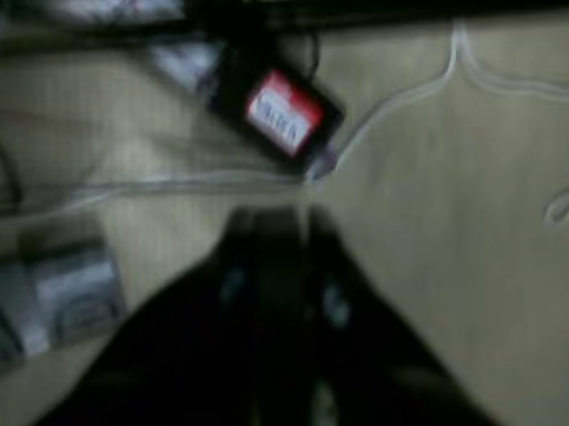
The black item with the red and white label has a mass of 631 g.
What's the spatial distance between the red-labelled box at (x=284, y=114) and point (x=443, y=298) in cm? Reply in plain English.
distance from the red-labelled box at (x=284, y=114) to point (x=443, y=298) is roughly 44.4cm
At what distance from the camera does point (x=178, y=263) appear in cm? Reply in plain English.
From where the picture was taken, point (x=178, y=263) is about 78.3cm away.
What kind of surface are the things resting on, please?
A plain beige or tan surface
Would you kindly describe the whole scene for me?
This is a dim, blurry view of a beige surface, with a dark gripper reaching in from the bottom. Near the top is a small black object with a red and white label, and thin pale cords run across the surface. A silvery-grey object sits at the left, and a dark band crosses the top edge.
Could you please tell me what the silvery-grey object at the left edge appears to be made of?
It appears to be made of metal or a shiny grey plastic, though the blur makes it hard to be certain.
Estimate the distance from the camera to the red-labelled box at (x=284, y=114). Report lengths in cm. Reply in plain English.
From the viewpoint of this photo, the red-labelled box at (x=284, y=114) is 69.3cm away.
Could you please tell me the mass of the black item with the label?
Its mass is 631 g.
Of point (x=37, y=175) and point (x=443, y=298), which has the smaller depth? Reply in plain English.
Between point (x=37, y=175) and point (x=443, y=298), the one that comes first in depth is point (x=37, y=175).
